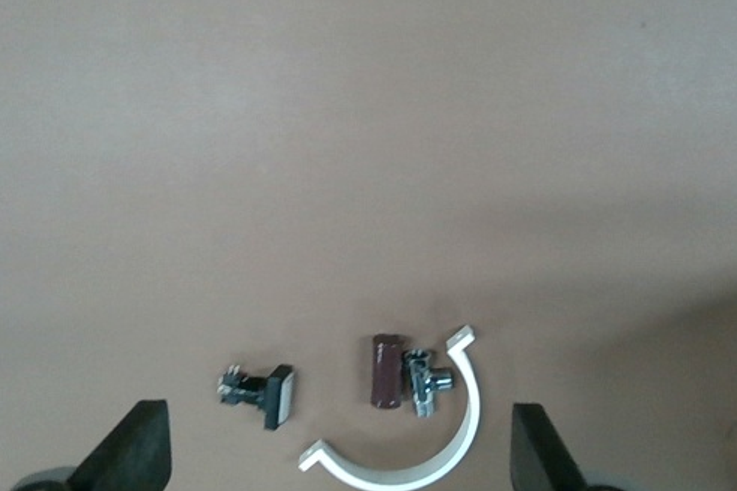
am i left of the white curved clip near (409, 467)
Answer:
yes
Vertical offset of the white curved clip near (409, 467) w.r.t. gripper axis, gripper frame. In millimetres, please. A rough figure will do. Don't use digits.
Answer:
two hundred eight millimetres down
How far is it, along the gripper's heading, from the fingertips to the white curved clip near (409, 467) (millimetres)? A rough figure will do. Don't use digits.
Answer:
three hundred sixty-four millimetres
